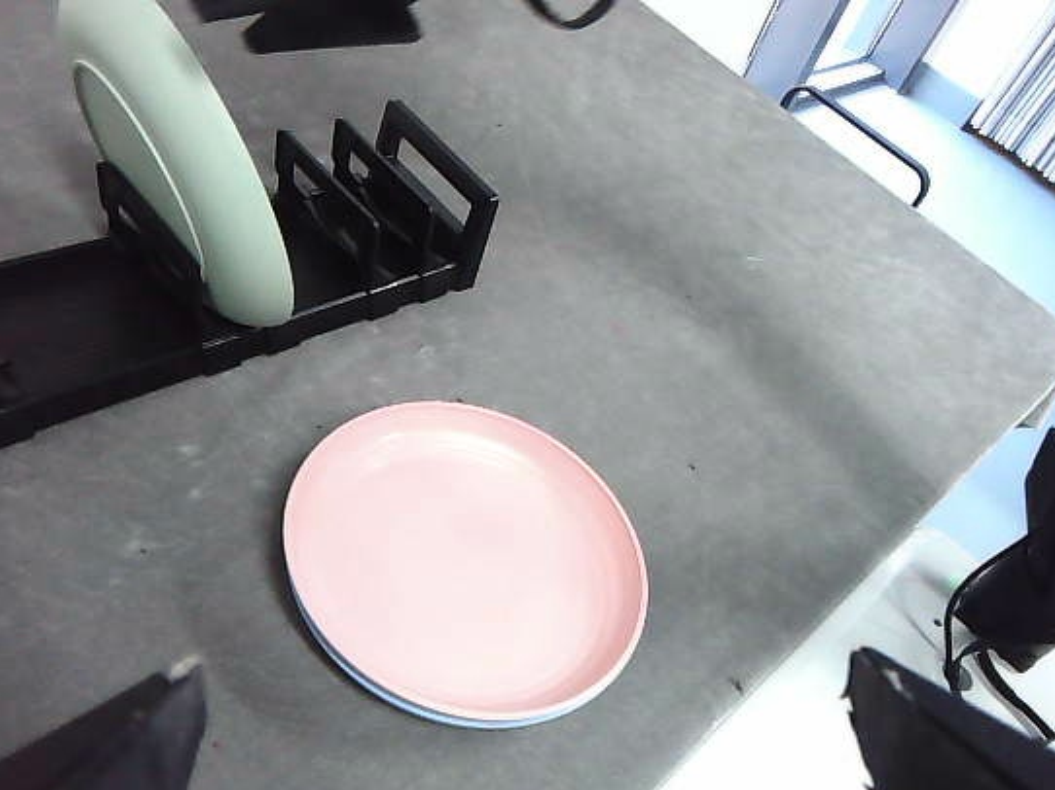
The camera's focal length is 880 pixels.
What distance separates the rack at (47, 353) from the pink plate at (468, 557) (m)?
around 0.264 meters
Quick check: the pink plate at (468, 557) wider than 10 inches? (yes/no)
no
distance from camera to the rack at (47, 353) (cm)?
around 50.2 centimeters
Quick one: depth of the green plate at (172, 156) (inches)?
around 16.2 inches
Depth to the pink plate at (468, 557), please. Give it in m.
around 0.497 meters
